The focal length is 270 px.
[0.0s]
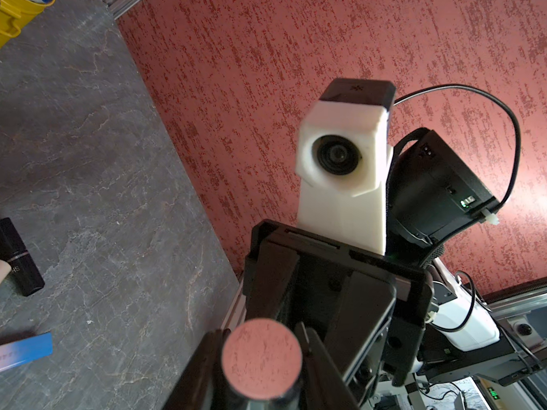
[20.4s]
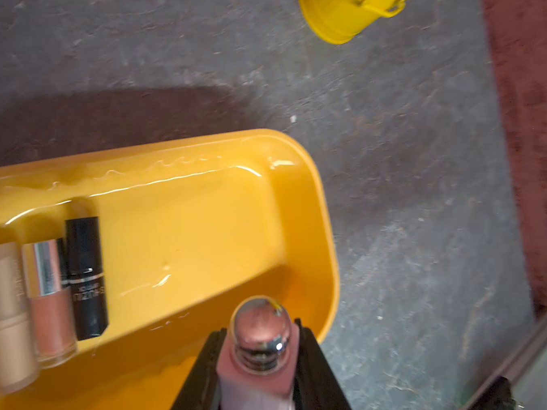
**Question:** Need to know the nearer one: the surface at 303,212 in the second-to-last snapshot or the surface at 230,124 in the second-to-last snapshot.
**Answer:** the surface at 303,212 in the second-to-last snapshot

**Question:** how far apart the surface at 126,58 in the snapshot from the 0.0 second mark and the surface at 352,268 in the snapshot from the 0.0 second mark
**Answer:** 68.4 centimeters

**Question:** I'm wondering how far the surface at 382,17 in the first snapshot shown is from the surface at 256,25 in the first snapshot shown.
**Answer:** 28.0 centimeters

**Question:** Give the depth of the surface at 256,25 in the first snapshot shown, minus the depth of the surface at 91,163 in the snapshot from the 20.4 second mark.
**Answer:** 48.3 centimeters

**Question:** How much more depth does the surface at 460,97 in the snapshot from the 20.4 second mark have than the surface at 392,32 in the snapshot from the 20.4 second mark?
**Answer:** 7.9 centimeters

